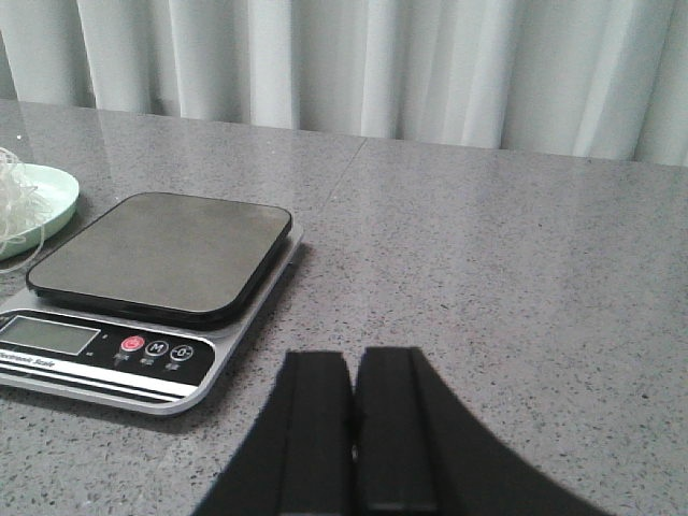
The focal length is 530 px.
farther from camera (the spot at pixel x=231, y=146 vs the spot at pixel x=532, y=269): the spot at pixel x=231, y=146
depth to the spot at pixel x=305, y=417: 85 mm
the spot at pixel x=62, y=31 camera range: 756 mm
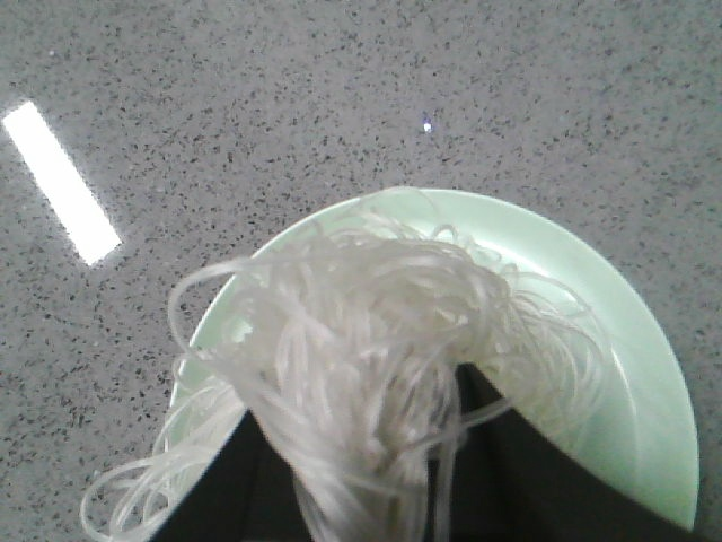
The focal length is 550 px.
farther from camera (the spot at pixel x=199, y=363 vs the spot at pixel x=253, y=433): the spot at pixel x=199, y=363
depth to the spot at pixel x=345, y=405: 98 mm
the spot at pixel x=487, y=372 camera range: 211 mm
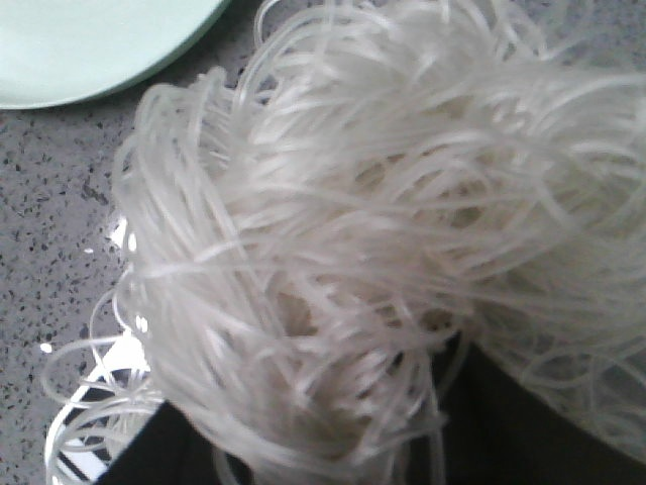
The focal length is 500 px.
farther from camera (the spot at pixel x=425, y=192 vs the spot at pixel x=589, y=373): the spot at pixel x=589, y=373
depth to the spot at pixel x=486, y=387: 82 mm
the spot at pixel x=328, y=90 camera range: 117 mm
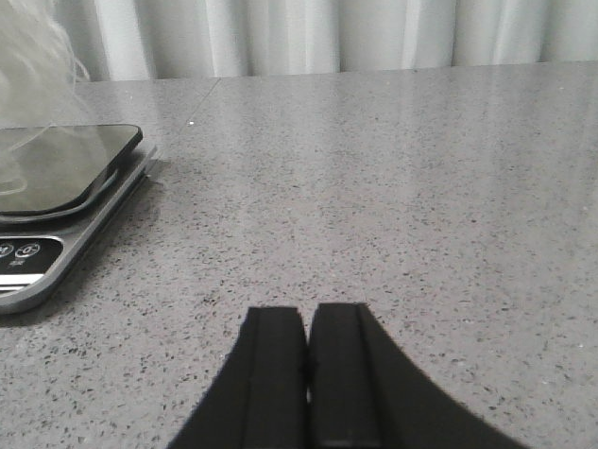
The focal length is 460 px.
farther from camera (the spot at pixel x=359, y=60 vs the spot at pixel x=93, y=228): the spot at pixel x=359, y=60
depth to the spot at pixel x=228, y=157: 405 mm
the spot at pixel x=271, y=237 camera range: 288 mm
